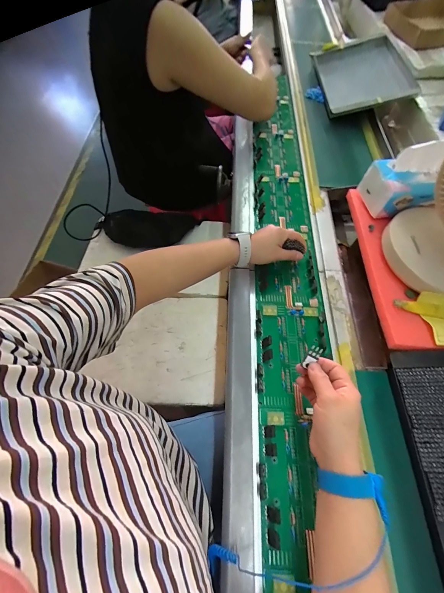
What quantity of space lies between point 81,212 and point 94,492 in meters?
0.753

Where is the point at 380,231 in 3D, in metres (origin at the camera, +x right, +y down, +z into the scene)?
(0.306, -0.125, 0.524)

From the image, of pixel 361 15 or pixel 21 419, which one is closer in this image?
pixel 21 419

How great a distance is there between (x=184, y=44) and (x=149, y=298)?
43.6 cm

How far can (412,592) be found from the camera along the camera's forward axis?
0.329 meters

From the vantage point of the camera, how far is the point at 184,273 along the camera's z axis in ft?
1.409

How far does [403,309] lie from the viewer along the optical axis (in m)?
0.441

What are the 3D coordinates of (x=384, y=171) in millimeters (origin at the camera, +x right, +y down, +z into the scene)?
(302, -232, 505)

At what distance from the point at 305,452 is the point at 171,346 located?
39.9cm

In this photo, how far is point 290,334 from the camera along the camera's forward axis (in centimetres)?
46.8

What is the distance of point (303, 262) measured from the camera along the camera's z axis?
53.8 centimetres

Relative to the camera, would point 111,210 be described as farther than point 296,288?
Yes

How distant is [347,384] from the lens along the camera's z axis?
12.51 inches

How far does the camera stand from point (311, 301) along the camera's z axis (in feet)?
1.644

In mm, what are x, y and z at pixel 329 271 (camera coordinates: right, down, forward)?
(206, -48, 517)

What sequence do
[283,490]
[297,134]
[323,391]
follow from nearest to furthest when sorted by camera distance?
[323,391], [283,490], [297,134]

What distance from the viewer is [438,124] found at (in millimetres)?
653

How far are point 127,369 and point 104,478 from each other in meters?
0.444

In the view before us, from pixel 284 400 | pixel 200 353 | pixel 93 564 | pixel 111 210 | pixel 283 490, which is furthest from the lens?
pixel 111 210

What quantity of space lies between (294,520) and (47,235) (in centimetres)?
151.6

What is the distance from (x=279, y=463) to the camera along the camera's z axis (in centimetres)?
37.5

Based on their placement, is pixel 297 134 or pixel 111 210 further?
pixel 111 210

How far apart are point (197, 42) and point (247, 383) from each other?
61.2cm
